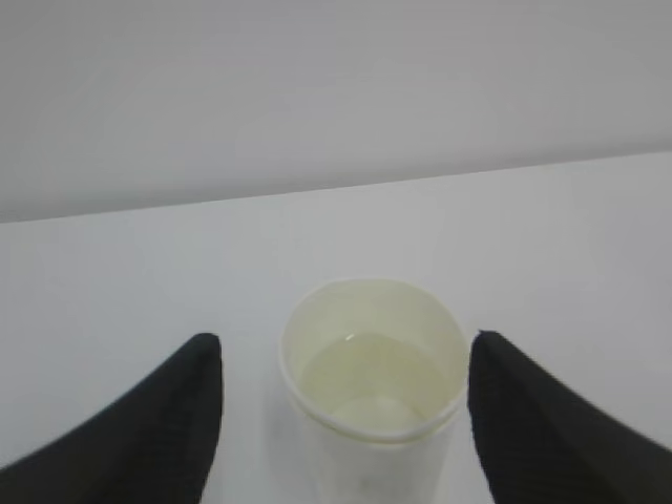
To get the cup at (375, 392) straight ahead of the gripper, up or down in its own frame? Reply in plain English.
For pointing at the cup at (375, 392), the required vertical shift in the end effector's frame is down.
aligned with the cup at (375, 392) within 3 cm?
No
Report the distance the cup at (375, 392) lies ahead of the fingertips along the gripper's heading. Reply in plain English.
Moving straight along its axis, the tool tip reaches the level of the cup at (375, 392) after 8.9 cm.
